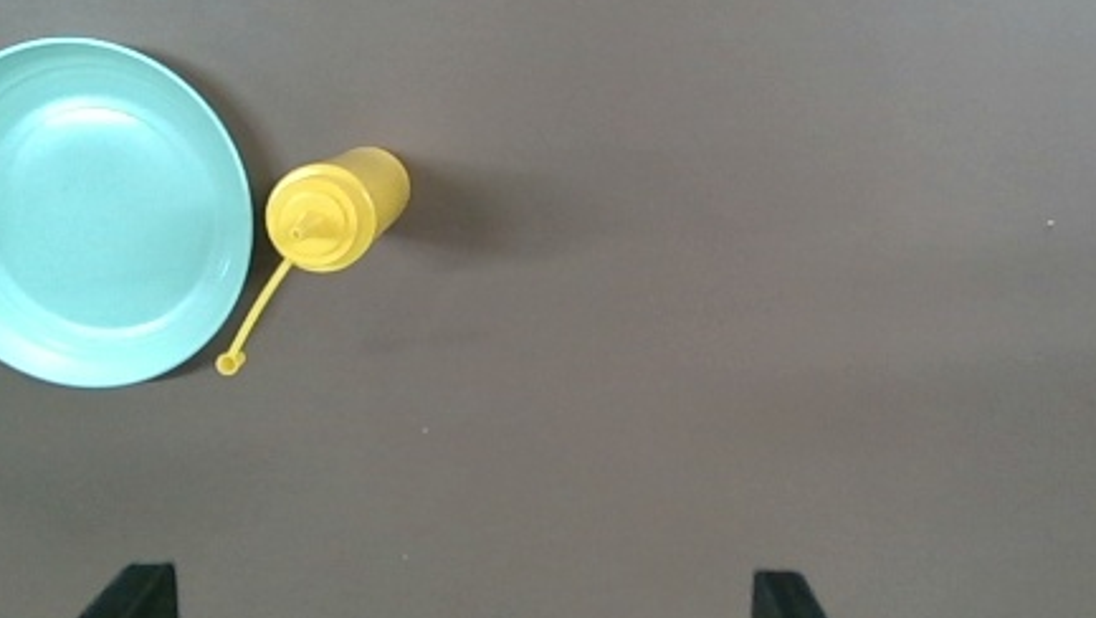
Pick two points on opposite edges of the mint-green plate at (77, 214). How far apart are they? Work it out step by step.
Physical span ≈ 19.8 cm
Opposite edges: (80, 39), (80, 386)
Span in pixels = 386 - 39 = 347 px
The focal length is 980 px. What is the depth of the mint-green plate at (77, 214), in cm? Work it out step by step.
Distance from the camera = focal length · physical span / span in pixels = 980 · 19.8 / 347 = 55.9 cm
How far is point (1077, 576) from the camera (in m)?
0.590
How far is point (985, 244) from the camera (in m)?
0.558
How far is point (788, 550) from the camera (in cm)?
59.3
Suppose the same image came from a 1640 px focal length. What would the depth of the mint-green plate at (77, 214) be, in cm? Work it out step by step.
Distance from the camera = focal length · physical span / span in pixels = 1640 · 19.8 / 347 = 93.6 cm
